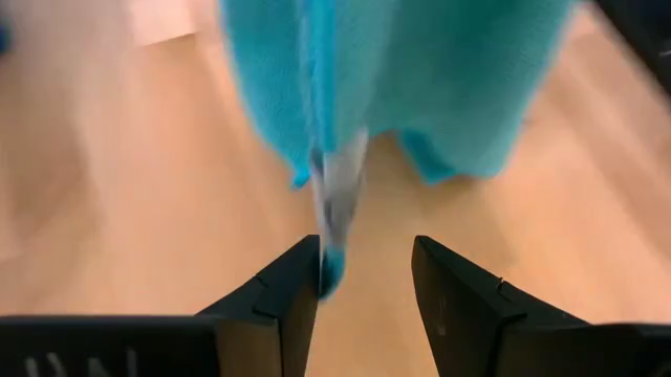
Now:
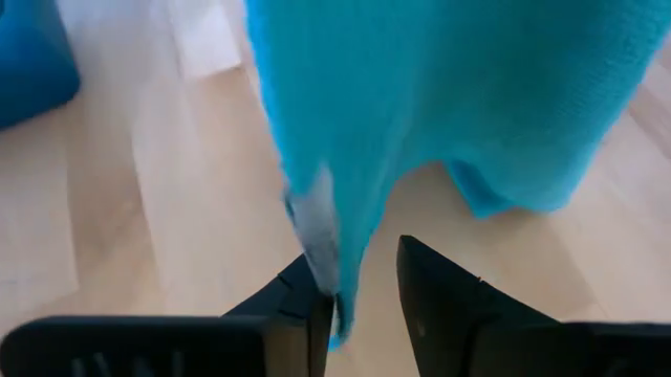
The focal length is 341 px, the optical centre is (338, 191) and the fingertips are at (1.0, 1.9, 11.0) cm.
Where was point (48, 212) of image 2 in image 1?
out of view
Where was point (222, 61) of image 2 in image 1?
[173, 26]
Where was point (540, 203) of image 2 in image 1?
[480, 168]
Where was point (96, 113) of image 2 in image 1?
[30, 80]
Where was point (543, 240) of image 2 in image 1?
[478, 207]
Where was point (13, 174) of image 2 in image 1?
out of view
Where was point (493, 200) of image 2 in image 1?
[440, 168]
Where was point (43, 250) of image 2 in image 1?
out of view
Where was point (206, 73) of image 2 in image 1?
[156, 39]
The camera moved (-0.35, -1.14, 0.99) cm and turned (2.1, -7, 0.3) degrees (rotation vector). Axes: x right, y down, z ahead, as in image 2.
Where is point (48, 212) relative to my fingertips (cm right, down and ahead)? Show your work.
Same point in image 1: out of view, so can't triangulate
Depth by eye ≈ 22.2 cm
Right of the camera ≈ -19.2 cm
Down from the camera ≈ 1.4 cm
Offset = (right, down, depth) - fingertips = (-19.2, 1.4, 22.2) - (1.0, 1.9, 11.0) = (-20.2, -0.5, 11.2) cm
Between the fingers? no
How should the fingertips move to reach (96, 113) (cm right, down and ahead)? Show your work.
Same point in image 1: (30, 80)
Lens distortion: small
Corrected for the turn = (30, 80) rotated by (-2.1, 7, -0.3) degrees = (101, 105)
Disparity in y = 105 - 113 = -8 px, too small to triangulate
Depth by eye ≈ 24.7 cm
Right of the camera ≈ -17.8 cm
Down from the camera ≈ -5.7 cm
Offset = (right, down, depth) - fingertips = (-17.8, -5.7, 24.7) - (1.0, 1.9, 11.0) = (-18.8, -7.6, 13.7) cm
Between the fingers? no
